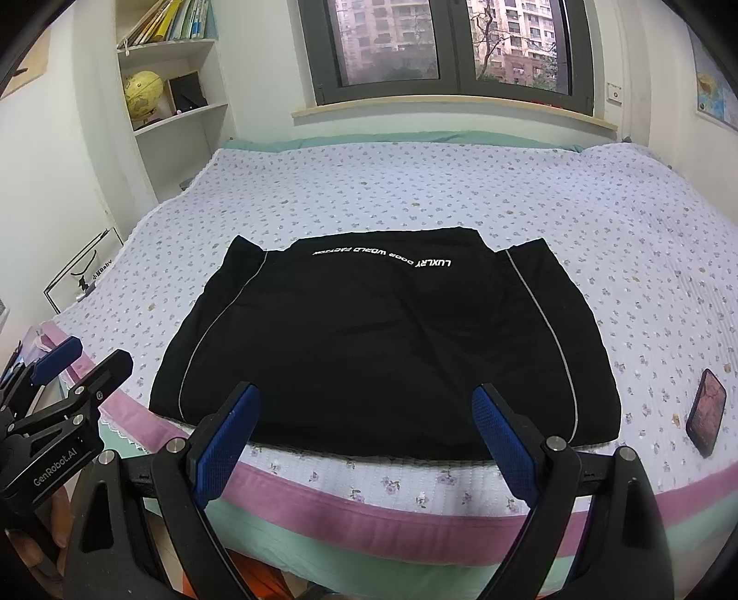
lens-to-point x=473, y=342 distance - 26.4 centimeters
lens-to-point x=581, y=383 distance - 19.2 centimeters
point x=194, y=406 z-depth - 24.0 centimeters
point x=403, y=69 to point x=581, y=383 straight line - 124.5 centimeters
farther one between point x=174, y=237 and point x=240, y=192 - point x=240, y=192
